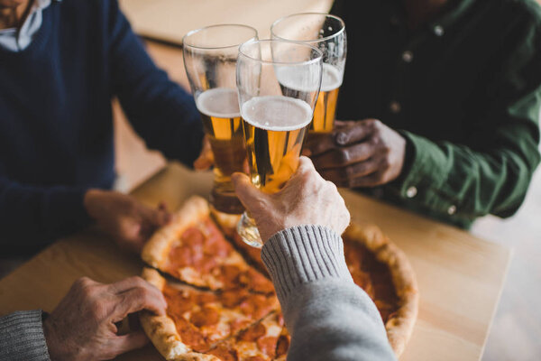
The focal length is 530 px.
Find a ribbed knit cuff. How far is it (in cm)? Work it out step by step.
Location: (304, 257)
Opposite edges: (265, 264), (343, 250)
Size in the image = sqrt((343 - 265)**2 + (264 - 250)**2) = 79 px
Physical size ~ 7.5 cm
Depth = focal length * physical size / size in the image = 530 * 7.5 / 79 = 50.3 cm
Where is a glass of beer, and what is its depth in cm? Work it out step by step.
Location: (274, 112)
Opposite edges: (256, 245), (285, 41)
Size in the image = sqrt((285 - 256)**2 + (245 - 41)**2) = 206 px
Physical size ~ 20.9 cm
Depth = focal length * physical size / size in the image = 530 * 20.9 / 206 = 53.8 cm
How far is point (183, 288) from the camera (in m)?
0.673
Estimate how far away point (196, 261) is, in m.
0.706
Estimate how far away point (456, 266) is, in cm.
71.8
